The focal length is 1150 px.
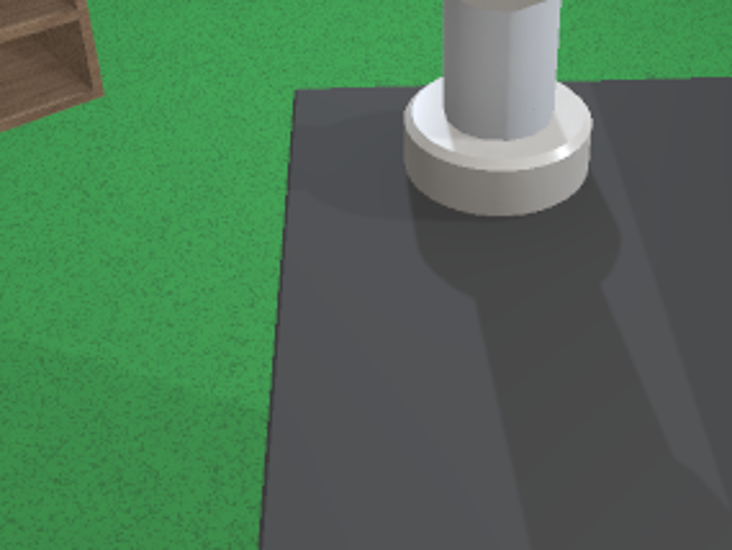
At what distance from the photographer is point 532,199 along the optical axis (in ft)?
1.837

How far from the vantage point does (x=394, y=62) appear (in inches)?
81.43

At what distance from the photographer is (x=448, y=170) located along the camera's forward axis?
558 mm

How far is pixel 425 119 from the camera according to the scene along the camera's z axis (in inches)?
22.71

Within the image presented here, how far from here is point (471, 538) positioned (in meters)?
0.426

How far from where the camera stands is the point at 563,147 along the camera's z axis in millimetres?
554

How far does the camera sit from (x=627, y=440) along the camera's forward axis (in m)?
0.455

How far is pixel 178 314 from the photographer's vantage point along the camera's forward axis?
1.579 metres

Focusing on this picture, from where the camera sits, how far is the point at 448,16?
1.758 ft
